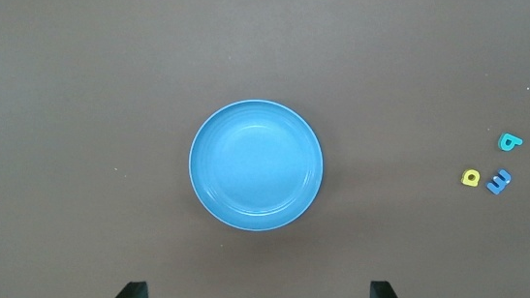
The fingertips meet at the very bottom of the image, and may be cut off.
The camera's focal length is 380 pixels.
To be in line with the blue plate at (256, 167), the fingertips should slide 33 mm left.
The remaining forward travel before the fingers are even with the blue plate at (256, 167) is 410 mm.
